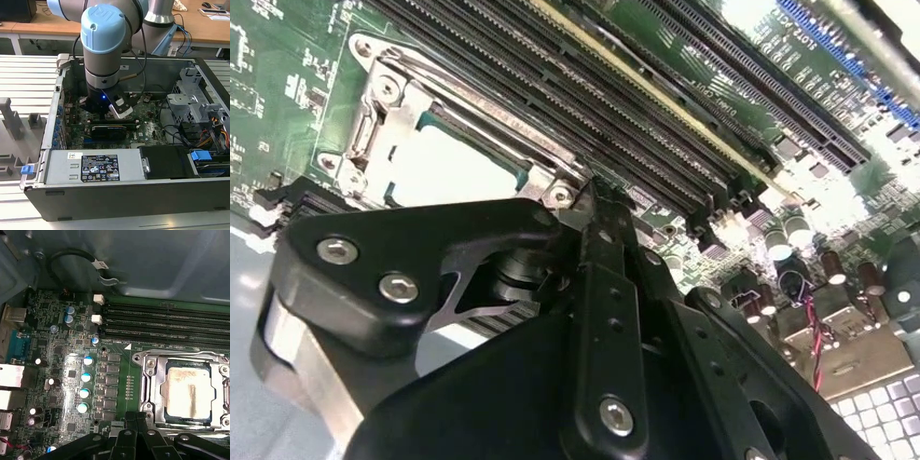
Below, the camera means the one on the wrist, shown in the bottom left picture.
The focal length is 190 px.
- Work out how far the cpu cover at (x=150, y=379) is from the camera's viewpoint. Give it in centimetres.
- approximately 17.0 cm
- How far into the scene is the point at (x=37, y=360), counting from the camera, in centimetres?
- approximately 16.7 cm
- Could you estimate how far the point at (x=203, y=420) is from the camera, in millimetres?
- approximately 161 mm
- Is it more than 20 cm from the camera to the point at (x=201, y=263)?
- nope
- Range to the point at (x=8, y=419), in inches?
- approximately 6.0 in
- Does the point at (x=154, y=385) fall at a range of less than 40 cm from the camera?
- yep
